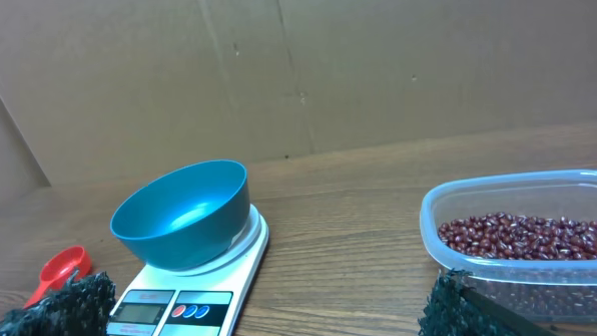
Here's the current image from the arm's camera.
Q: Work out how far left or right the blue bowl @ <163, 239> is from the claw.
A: Left: 10.8 cm
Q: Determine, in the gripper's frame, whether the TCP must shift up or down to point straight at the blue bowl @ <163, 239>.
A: Down
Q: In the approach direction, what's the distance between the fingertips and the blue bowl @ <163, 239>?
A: 18.7 cm
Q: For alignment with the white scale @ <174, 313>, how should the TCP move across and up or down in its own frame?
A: Left: 10.3 cm, down: 19.9 cm
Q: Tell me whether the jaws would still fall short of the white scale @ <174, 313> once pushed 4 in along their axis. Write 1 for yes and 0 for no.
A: 1
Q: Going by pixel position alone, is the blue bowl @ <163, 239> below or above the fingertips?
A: Above
